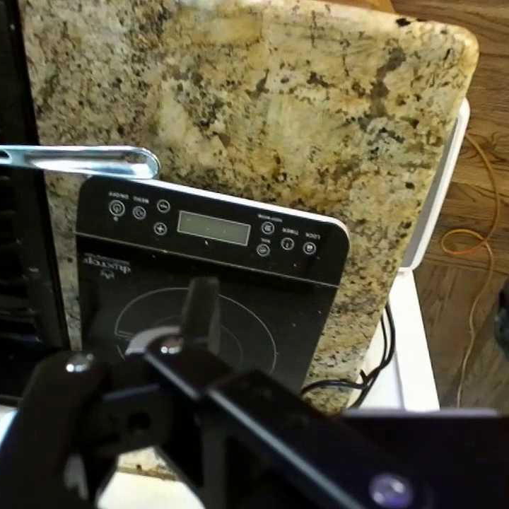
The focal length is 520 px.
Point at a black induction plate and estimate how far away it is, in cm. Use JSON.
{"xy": [211, 247], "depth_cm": 55.7}
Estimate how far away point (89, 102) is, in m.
0.532
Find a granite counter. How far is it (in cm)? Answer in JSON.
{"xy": [261, 106], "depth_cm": 51.7}
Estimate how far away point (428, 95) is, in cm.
49.8
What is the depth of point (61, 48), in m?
0.501
